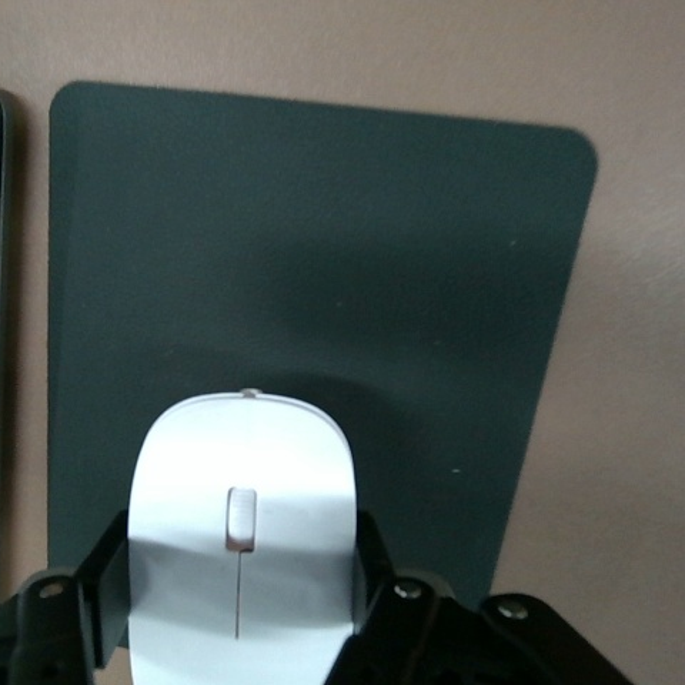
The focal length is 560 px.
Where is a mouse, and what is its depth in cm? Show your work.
Position in the image: (241, 535)
Edge pixels: (129, 537), (354, 537)
Apparent size = 354 - 129 = 225 px
Actual size ≈ 5.4 cm
Distance from the camera = focal length * actual size / apparent size = 560 * 5.4 / 225 = 13.4 cm
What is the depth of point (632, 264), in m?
0.159
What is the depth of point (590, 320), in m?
0.164
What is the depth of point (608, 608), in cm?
18.5
